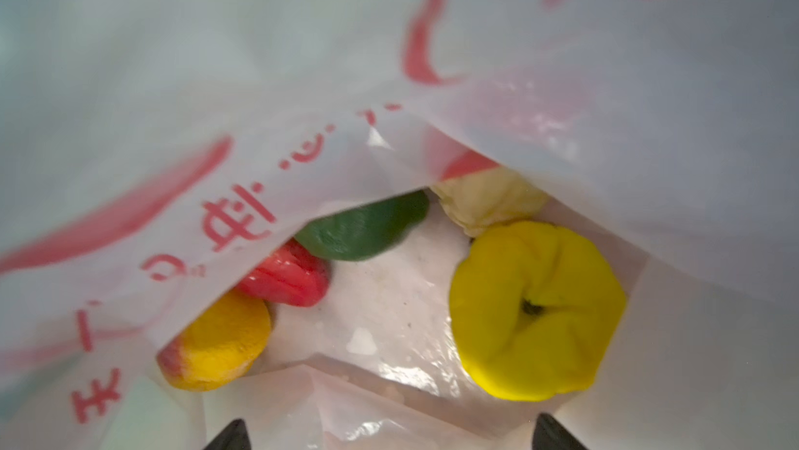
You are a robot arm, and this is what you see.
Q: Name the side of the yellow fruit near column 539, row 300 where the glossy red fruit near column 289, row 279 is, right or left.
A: left
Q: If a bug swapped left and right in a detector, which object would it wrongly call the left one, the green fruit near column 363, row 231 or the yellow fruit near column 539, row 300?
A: the yellow fruit
